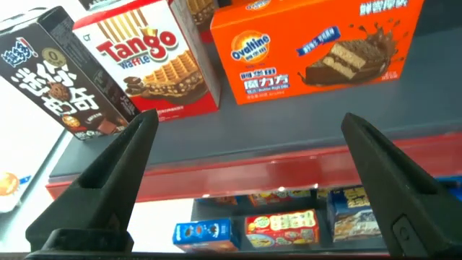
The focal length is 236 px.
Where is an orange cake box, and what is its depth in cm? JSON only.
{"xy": [317, 48], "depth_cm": 21.7}
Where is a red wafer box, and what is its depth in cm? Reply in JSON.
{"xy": [156, 62], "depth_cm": 23.2}
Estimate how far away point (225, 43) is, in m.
0.222
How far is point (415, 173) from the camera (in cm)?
8.5
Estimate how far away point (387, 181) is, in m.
0.088
